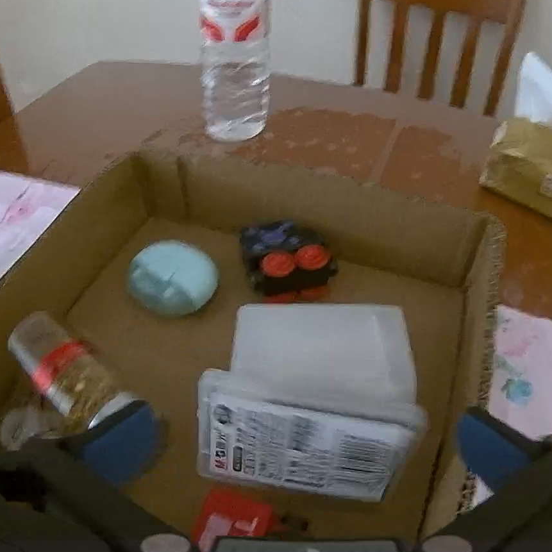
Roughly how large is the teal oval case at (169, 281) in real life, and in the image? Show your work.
Physical size ≈ 5.0 cm
Edges: (144, 306), (201, 250)
Size in the image = sqrt((201 - 144)^2 + (306 - 250)^2) = 80 px
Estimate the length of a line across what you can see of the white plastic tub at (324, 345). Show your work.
Physical size ≈ 8.3 cm
Edges: (231, 356), (413, 359)
Size in the image = sqrt((413 - 231)^2 + (359 - 356)^2) = 182 px
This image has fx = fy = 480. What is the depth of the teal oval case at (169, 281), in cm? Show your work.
Depth = focal length * physical size / size in the image = 480 * 5.0 / 80 = 30.0 cm
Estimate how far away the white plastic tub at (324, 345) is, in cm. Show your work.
Depth = focal length * physical size / size in the image = 480 * 8.3 / 182 = 21.9 cm
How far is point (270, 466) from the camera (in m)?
0.200
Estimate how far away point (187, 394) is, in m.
0.250
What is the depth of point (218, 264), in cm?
31.8
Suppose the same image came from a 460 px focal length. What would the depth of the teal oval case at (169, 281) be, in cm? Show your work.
Depth = focal length * physical size / size in the image = 460 * 5.0 / 80 = 28.8 cm
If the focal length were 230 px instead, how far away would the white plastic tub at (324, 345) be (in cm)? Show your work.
Depth = focal length * physical size / size in the image = 230 * 8.3 / 182 = 10.5 cm
